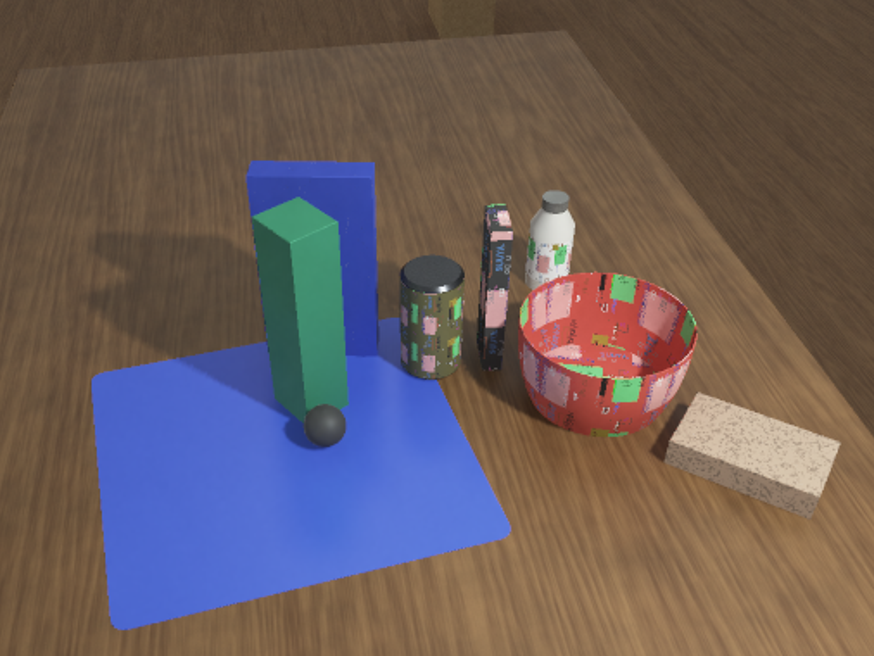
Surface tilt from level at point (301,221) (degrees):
0
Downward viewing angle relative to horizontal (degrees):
38
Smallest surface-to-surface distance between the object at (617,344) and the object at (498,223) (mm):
15
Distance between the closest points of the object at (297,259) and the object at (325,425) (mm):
6
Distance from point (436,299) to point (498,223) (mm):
96
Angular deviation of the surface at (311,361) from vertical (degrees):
0
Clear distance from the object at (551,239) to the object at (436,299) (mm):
153
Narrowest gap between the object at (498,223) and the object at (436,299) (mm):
22
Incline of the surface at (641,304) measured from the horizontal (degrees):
85
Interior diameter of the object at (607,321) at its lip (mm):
171
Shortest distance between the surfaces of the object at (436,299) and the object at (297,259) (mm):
79
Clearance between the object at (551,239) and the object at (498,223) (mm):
110
